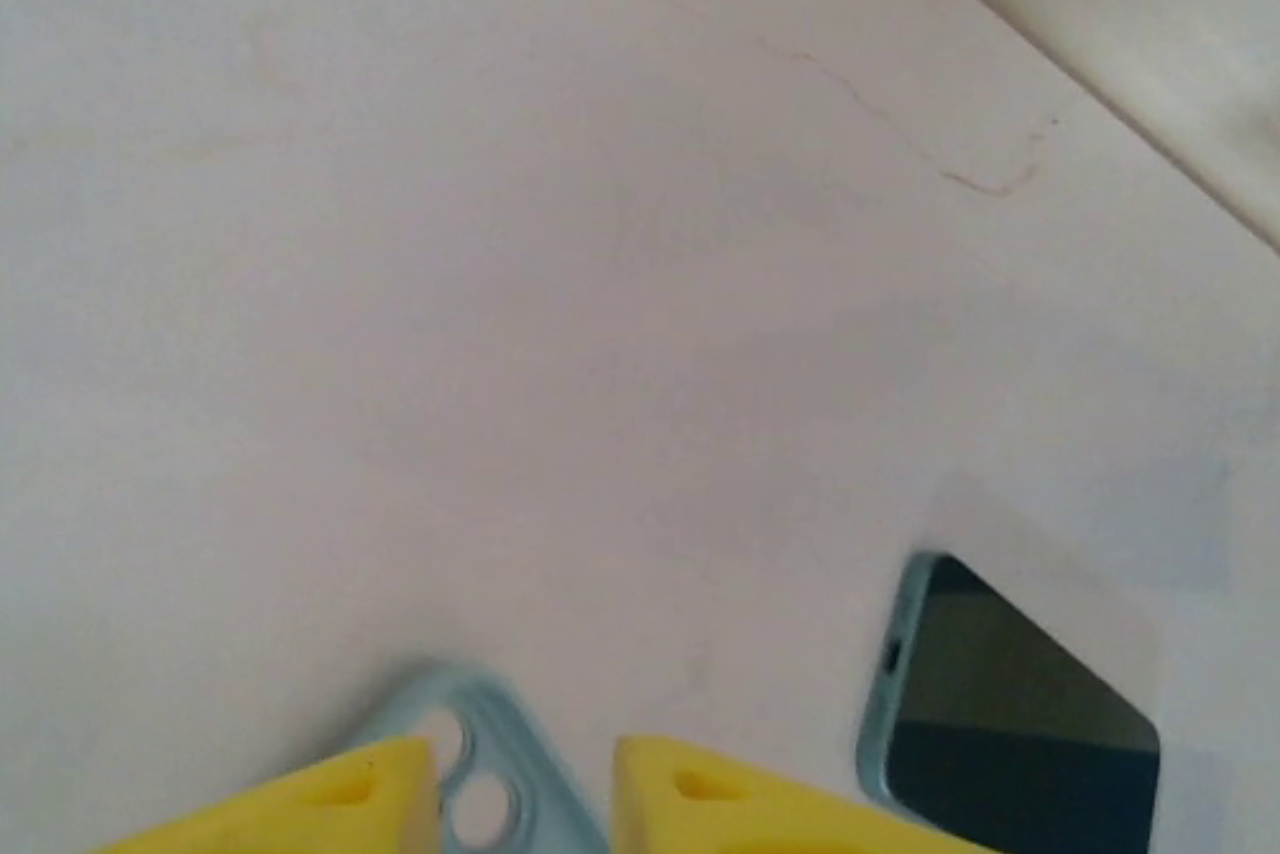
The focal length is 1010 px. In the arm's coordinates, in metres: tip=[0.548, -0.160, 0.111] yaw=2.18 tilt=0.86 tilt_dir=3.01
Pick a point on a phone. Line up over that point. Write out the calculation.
Phone: at (992, 740)
Going straight down, the gripper lands at: (196, 693)
Error right in the image ~ 0.224 m
Error up in the image ~ -0.032 m
Image right, in the arm's axes = (cos(yaw), sin(yaw)) = (cos(2.18), sin(2.18)) = (-0.572, 0.820)
Image up, in the arm's axes = (-sin(yaw), cos(yaw)) = (-0.820, -0.572)
Move = error right * image right + error up * image up = 0.224 * (-0.572, 0.820) + (-0.032) * (-0.820, -0.572) = (-0.102, 0.202) m
Goal = tip + move = (0.548, -0.160) + (-0.102, 0.202) = (0.446, 0.042) m
Distance to move = sqrt((-0.102)**2 + 0.202**2) = 0.226 m
Already lined up (within 0.02 m)? 0.226 >= 0.02, so no
